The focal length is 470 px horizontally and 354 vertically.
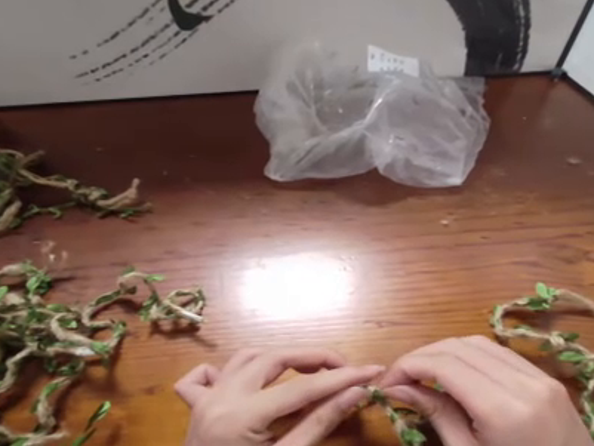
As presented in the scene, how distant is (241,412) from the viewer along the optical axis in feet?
0.653

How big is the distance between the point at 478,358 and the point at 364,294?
0.445 ft

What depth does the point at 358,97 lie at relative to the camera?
1.417 ft

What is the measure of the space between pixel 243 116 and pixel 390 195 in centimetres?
22.1

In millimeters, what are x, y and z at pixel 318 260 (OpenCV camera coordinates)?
(18, 41, 368)

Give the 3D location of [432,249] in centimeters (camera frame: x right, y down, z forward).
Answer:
(11.0, 3.0, 37.1)

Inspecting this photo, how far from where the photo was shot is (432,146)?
42.6 cm

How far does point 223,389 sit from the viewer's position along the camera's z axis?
0.224m

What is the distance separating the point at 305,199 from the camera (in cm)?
43.3

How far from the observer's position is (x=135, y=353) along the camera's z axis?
0.319 m

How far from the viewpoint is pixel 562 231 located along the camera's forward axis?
37.9 cm

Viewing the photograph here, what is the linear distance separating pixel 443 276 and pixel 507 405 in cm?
17.6

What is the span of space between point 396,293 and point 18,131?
0.491 m

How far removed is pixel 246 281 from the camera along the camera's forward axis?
0.357 meters

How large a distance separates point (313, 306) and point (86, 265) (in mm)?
194

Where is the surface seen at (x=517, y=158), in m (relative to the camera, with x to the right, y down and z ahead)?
(0.219, -0.082, 0.463)

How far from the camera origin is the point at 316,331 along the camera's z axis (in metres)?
0.318

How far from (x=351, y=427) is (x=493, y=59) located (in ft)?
1.868
